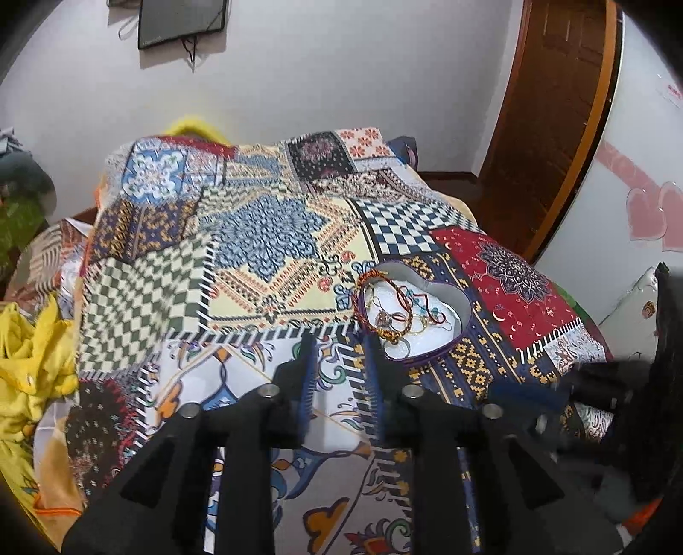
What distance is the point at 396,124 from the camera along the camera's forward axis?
1.407 m

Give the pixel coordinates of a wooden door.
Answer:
[555,111]

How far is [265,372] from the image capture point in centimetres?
18.2

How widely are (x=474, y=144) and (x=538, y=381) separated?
2.150m

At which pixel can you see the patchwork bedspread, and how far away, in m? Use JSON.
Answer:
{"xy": [265, 239], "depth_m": 0.268}

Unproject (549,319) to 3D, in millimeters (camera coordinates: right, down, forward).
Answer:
(240, 52, 232)

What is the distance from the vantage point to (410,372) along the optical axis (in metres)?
0.201

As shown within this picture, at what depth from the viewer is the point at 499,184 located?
1.714m

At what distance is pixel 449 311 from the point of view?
8.73 inches

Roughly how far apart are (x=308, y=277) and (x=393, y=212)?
0.543 ft

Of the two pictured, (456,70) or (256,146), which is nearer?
(256,146)

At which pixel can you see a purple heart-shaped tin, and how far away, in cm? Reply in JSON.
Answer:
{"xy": [463, 308], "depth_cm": 21.4}

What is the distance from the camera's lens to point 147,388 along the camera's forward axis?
0.516 feet

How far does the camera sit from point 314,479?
125 mm

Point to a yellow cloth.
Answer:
(30,354)

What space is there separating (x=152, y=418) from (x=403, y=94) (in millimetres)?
1705

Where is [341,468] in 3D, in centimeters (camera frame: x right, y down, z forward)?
(-0.1, 12.5, 13.6)

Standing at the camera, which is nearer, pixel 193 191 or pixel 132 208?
pixel 132 208

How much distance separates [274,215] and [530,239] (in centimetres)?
179.3

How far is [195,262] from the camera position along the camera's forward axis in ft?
0.767

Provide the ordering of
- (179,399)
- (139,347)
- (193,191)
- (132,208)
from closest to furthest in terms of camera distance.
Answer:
(179,399) → (139,347) → (132,208) → (193,191)
